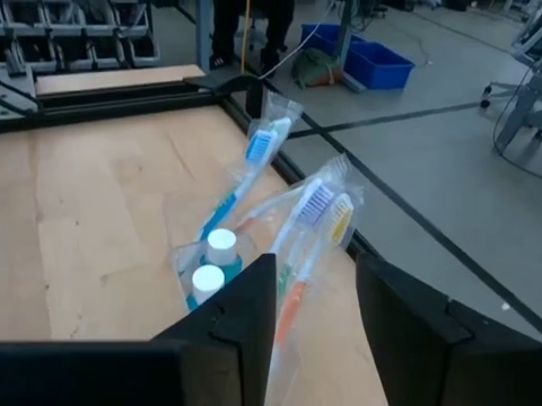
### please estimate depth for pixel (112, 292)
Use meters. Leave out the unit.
0.35

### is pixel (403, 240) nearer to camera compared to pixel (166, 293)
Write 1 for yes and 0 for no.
0

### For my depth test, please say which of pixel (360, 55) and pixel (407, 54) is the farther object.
pixel (407, 54)

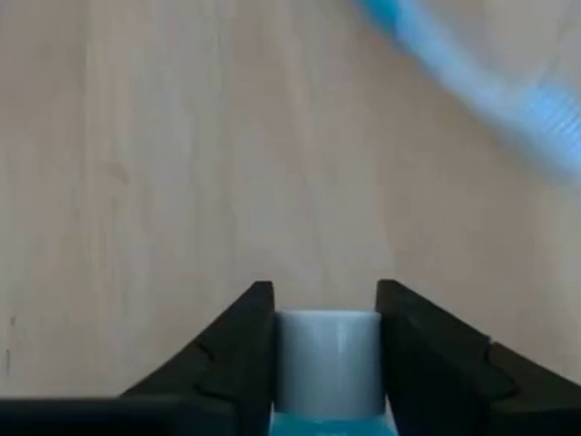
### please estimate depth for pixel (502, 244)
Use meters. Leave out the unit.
0.15

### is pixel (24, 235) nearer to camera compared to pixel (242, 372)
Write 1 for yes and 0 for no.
0

